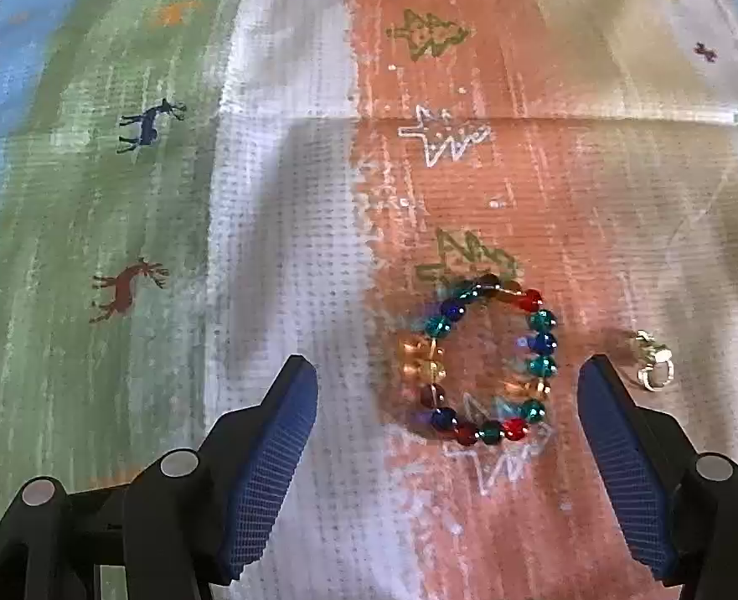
Check whether the striped cloth seen at column 286, row 22 lies at a greater depth than the small gold earring seen at column 652, row 359.
Yes.
Depth estimate for pixel column 559, row 269, please. Report lengths in millimeters. A rough figure will do. Digits only.
206
What distance separates pixel column 52, row 296 from the camera (millimeters)? A rough figure will do. Digits only.
190
Is the distance from the camera to pixel column 585, row 188 smaller than the distance from the camera to pixel column 611, row 582?
No.
Please estimate how far the small gold earring seen at column 652, row 359 lies from pixel column 518, row 173. Report lengths in millimeters. A rough figure will do. Digits only.
102
